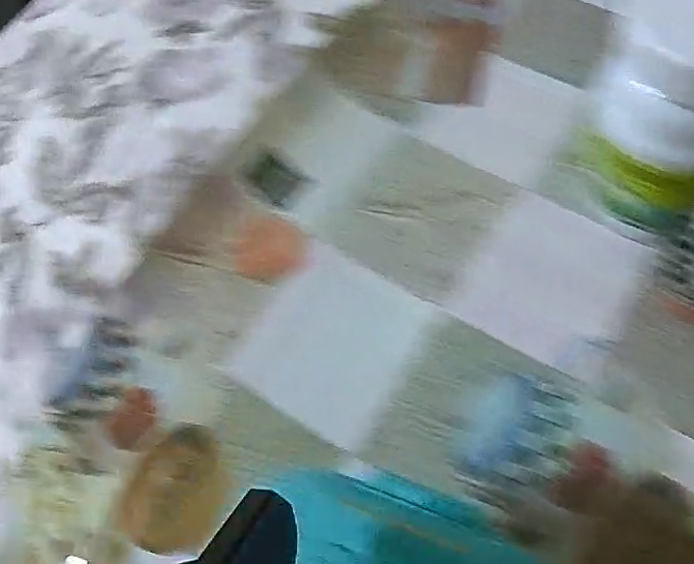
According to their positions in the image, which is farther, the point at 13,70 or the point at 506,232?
the point at 13,70

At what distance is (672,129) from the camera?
18.0cm

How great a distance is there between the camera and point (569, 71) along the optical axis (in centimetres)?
28.9

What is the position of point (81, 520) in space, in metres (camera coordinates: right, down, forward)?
(-0.113, 0.090, 0.229)

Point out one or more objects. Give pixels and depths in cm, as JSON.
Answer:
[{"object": "white jar", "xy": [683, 88], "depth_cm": 16.4}, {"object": "patterned cushion", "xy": [124, 57], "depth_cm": 37.1}, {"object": "checkered tablecloth", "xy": [383, 191], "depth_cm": 27.4}]

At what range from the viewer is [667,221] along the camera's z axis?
21.5 centimetres

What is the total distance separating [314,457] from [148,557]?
7.8 cm

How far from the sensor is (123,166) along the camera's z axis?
0.324 metres

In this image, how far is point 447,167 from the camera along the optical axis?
0.902 ft

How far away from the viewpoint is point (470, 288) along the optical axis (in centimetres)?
24.8

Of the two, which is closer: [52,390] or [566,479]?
[566,479]

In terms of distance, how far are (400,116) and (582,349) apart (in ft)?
0.449

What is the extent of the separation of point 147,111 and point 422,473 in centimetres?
24.8

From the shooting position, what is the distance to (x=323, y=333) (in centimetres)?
25.0

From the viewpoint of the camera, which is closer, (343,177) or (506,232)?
(506,232)

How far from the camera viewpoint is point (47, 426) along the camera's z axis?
0.243 m

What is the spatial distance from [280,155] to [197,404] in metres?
0.111

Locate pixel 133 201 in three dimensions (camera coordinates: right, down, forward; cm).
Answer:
(-11.0, -4.1, 31.1)
